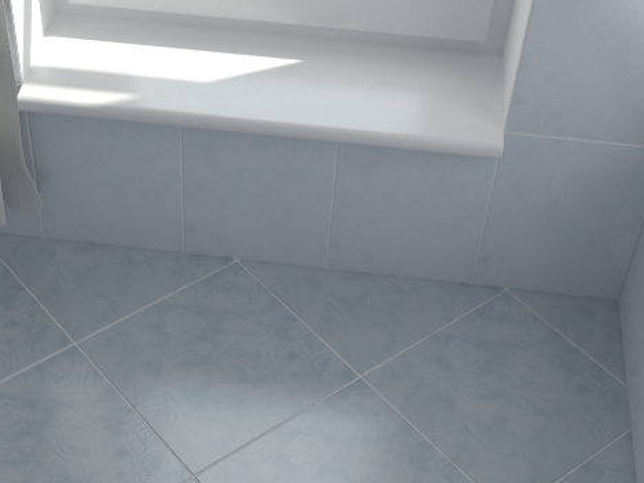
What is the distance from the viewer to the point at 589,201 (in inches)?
78.4

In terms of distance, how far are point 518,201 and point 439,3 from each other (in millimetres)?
341

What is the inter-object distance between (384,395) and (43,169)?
0.69 metres

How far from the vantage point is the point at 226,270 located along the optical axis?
2128 mm

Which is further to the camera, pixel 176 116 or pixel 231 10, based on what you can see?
pixel 231 10

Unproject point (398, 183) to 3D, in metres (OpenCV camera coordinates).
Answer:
(0.12, -0.09, 2.00)

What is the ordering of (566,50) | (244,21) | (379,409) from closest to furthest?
1. (566,50)
2. (379,409)
3. (244,21)

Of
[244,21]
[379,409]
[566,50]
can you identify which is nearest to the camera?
[566,50]

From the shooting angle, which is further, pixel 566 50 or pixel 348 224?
pixel 348 224

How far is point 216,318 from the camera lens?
6.70ft

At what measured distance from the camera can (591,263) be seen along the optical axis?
6.83 ft

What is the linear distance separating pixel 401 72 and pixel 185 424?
2.19ft

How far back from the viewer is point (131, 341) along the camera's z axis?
78.4 inches

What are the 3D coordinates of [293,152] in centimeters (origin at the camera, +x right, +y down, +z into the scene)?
(-5, -14, 198)

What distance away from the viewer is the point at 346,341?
202cm

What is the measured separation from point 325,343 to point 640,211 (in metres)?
0.55

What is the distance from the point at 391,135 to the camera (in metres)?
1.89

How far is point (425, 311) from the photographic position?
209cm

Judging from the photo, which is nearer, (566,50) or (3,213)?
(566,50)

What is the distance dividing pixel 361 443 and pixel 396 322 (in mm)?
267

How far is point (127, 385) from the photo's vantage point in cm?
192

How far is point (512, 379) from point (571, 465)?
0.60 feet

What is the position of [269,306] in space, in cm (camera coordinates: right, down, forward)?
(-9, 11, 207)
